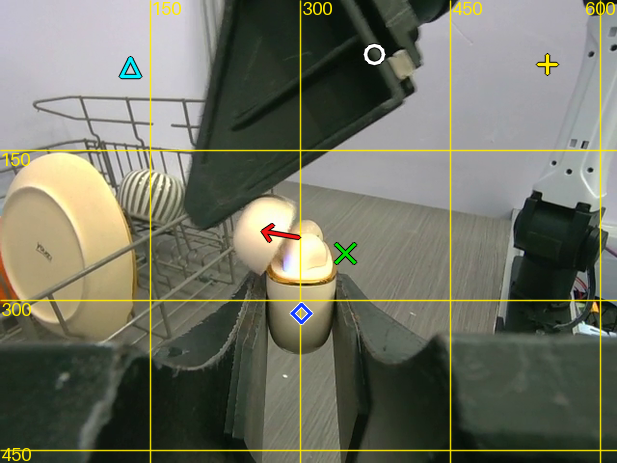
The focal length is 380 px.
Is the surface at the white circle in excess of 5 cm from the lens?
Yep

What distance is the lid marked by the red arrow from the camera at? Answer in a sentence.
The camera sees the lid marked by the red arrow at a depth of 11.6 cm.

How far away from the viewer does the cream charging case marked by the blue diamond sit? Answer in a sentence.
The distance between the lens and the cream charging case marked by the blue diamond is 11.6 cm.

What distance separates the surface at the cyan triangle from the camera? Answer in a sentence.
The range from the camera to the surface at the cyan triangle is 75.7 cm.

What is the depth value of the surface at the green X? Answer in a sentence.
In camera coordinates, the surface at the green X has a depth of 62.0 cm.

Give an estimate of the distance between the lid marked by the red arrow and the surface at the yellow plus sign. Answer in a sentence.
Measured in 3D, the distance from the lid marked by the red arrow to the surface at the yellow plus sign is 71.9 cm.

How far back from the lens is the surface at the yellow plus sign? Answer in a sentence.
The camera sees the surface at the yellow plus sign at a depth of 63.0 cm.

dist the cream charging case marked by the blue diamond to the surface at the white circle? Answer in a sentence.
The distance separating the cream charging case marked by the blue diamond and the surface at the white circle is roughly 8.0 cm.

